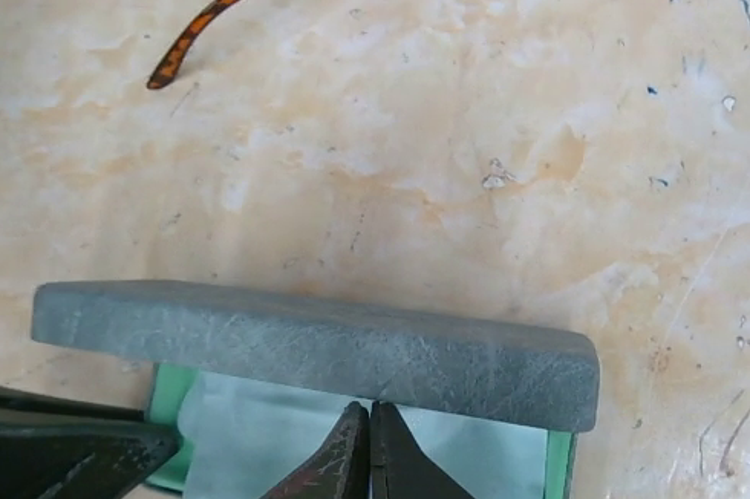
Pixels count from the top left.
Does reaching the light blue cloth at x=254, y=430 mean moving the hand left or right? Left.
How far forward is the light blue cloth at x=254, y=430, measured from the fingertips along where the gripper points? 4.0 centimetres.
